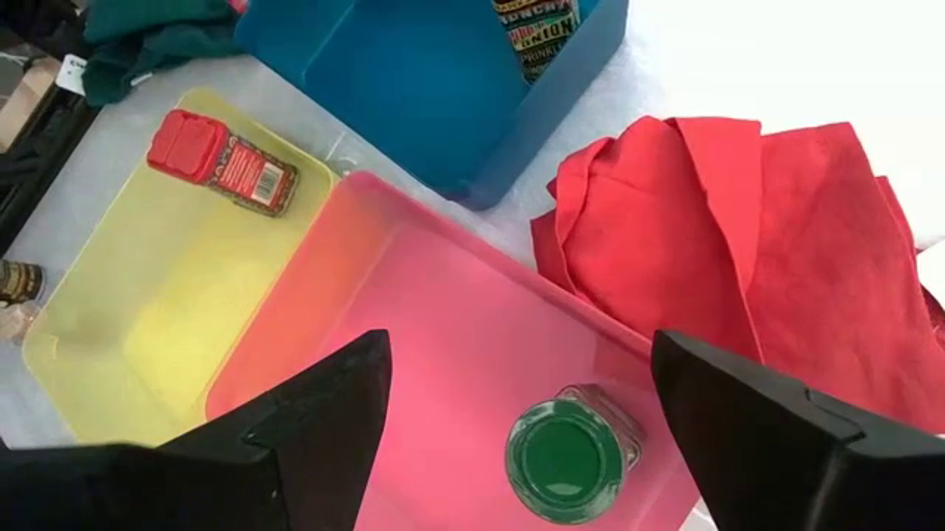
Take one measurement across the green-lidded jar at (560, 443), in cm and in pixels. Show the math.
True span ~ 4.4 cm
Edge pixels: (527, 410), (614, 497)
Span in pixels = sqrt((614 - 527)**2 + (497 - 410)**2) = 123 px
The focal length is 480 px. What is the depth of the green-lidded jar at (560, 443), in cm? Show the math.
Depth = focal length * true span / span in pixels = 480 * 4.4 / 123 = 17.2 cm
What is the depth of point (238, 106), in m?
0.458
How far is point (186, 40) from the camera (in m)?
0.457
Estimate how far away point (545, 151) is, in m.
0.332
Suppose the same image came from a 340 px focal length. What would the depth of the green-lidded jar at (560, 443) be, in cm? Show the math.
Depth = focal length * true span / span in pixels = 340 * 4.4 / 123 = 12.2 cm
